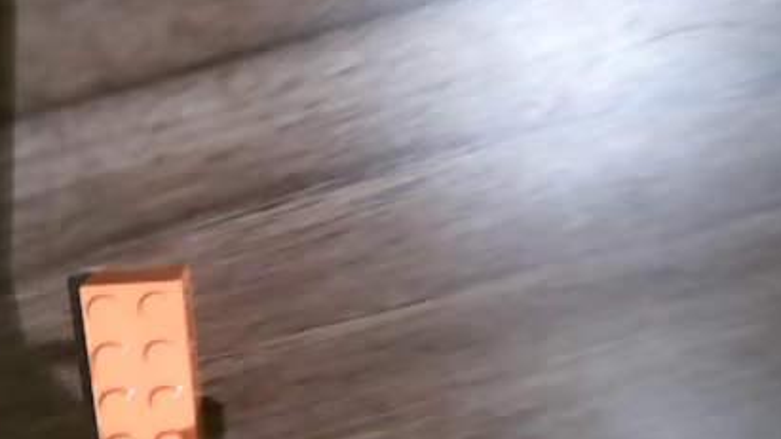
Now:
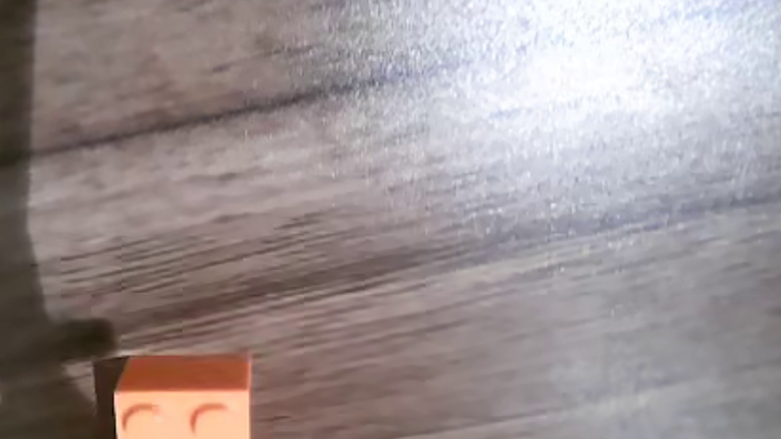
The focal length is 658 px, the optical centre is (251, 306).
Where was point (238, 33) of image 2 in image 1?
[158, 19]
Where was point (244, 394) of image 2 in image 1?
[177, 281]
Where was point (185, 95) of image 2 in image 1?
[123, 67]
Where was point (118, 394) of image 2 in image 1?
[83, 288]
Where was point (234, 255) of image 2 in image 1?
[169, 186]
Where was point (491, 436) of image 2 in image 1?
[382, 320]
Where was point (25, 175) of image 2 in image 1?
[10, 133]
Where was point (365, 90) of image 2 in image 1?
[254, 54]
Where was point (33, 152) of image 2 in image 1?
[15, 115]
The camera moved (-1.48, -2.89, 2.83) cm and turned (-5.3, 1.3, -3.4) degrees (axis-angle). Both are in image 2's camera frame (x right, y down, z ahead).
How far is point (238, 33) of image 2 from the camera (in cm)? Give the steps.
Match in image 1: (158, 19)
Lens distortion: small
Without the rotation = (158, 19) rotated by (5.3, -1.3, 3.4) degrees = (158, -64)
Disparity in y = -64 − 33 = -97 px
Pixels from centre = -64 − 306 = -370 px
Depth = (focal length × move down − pixels from centre × move ahead) / disparity = (658 × (-2.89) − (-370) × 2.83) / (-97) = (-1901.62 − (-1047.1)) / (-97) = -854.52 / (-97) = 8.8 cm
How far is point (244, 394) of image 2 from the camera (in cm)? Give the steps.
Match in image 1: (177, 281)
Lens distortion: small
Without the rotation = (177, 281) rotated by (5.3, -1.3, 3.4) degrees = (165, 215)
Disparity in y = 215 − 394 = -179 px
Pixels from centre = 215 − 306 = -91 px
Depth = (focal length × move down − pixels from centre × move ahead) / disparity = (658 × (-2.89) − (-91) × 2.83) / (-179) = (-1901.62 − (-257.53)) / (-179) = -1644.09 / (-179) = 9.2 cm
